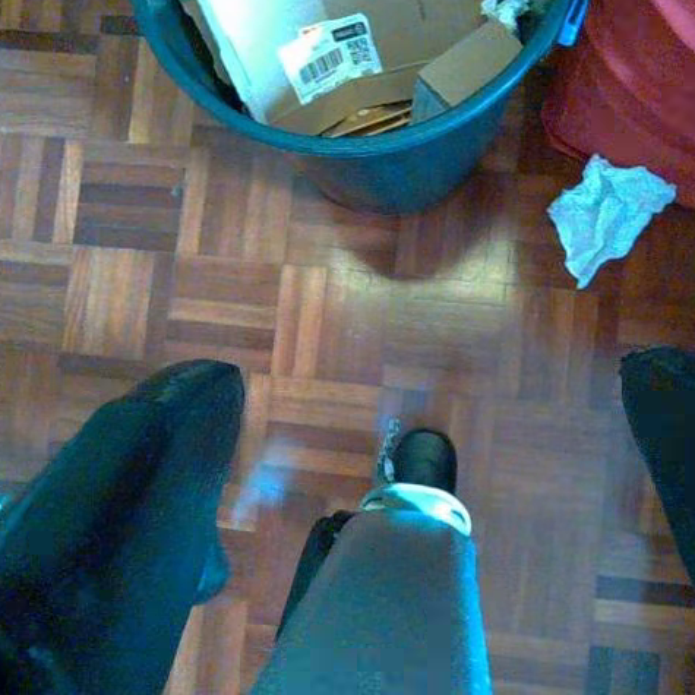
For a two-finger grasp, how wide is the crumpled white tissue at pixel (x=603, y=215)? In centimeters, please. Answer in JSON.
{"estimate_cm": 11.4}
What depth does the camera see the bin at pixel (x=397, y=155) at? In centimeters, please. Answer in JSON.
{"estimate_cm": 39.2}
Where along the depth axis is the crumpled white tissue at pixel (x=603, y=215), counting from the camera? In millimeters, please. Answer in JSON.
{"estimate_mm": 600}
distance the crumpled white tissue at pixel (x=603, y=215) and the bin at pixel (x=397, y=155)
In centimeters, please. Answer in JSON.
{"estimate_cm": 28.7}
